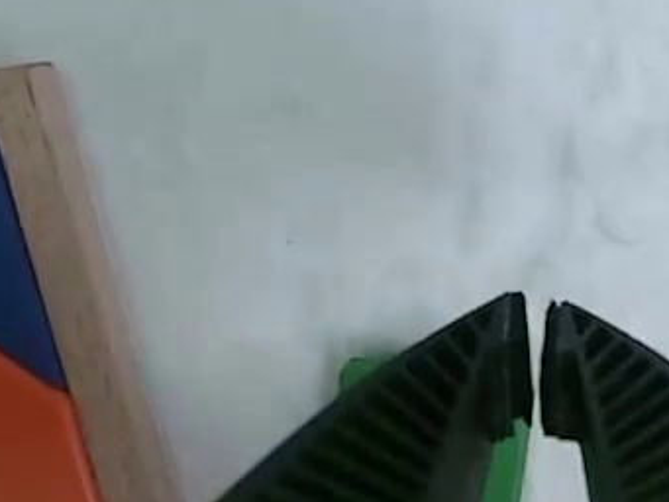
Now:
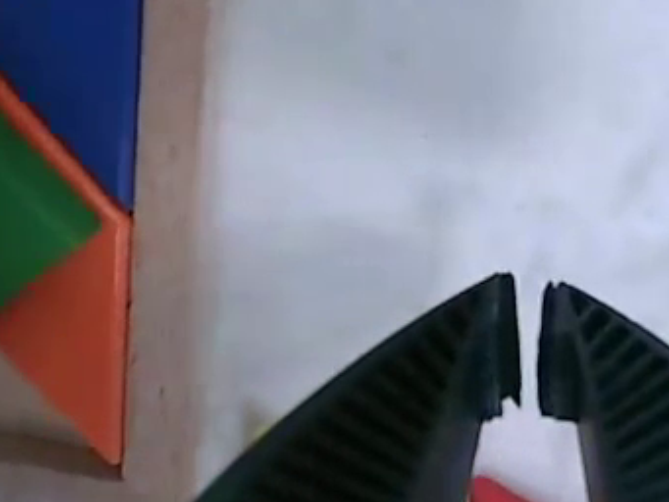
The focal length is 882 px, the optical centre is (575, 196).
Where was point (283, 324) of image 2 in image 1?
[233, 448]
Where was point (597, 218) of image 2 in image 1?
[452, 258]
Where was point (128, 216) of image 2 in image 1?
[65, 393]
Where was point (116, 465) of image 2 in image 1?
out of view
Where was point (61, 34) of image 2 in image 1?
out of view
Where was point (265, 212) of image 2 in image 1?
[182, 353]
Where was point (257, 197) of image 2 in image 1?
[172, 342]
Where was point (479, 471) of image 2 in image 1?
out of view
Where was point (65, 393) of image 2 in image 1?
out of view
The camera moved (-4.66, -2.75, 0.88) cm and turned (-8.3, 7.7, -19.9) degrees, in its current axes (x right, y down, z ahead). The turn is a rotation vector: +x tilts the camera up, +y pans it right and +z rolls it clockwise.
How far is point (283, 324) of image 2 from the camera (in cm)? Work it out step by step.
In image 1: (233, 448)
Lens distortion: small
Corrected for the turn = (233, 448) rotated by (8.3, -7.7, 19.9) degrees = (51, 172)
Shift in x = 51 - 283 = -232 px
Pixels from centre = 51 - 575 = -524 px
Depth = (focal length * move right - pixels from centre * move ahead) / shift = (882 * (-4.66) - (-524) * 0.88) / (-232) = (-4110.12 - (-461.12)) / (-232) = -3649 / (-232) = 15.7 cm
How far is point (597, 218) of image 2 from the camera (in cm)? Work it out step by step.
In image 1: (452, 258)
Lens distortion: small
Corrected for the turn = (452, 258) rotated by (8.3, -7.7, 19.9) degrees = (338, 64)
Shift in x = 338 - 597 = -259 px
Pixels from centre = 338 - 575 = -237 px
Depth = (focal length * move right - pixels from centre * move ahead) / shift = (882 * (-4.66) - (-237) * 0.88) / (-259) = (-4110.12 - (-208.56)) / (-259) = -3901.56 / (-259) = 15.1 cm
